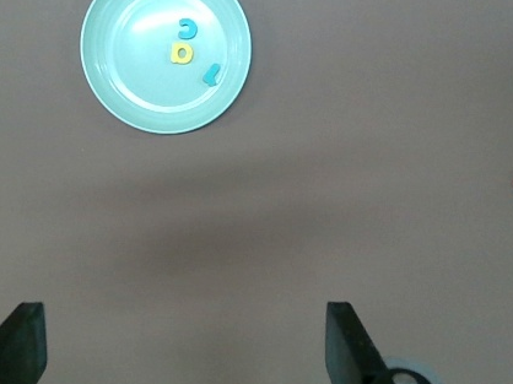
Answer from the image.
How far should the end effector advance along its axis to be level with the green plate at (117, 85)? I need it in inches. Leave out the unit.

16.2

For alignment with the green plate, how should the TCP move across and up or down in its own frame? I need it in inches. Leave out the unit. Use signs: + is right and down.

(-4.3, -3.3)

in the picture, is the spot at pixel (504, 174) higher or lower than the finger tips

higher

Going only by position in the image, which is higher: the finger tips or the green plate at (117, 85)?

the green plate at (117, 85)

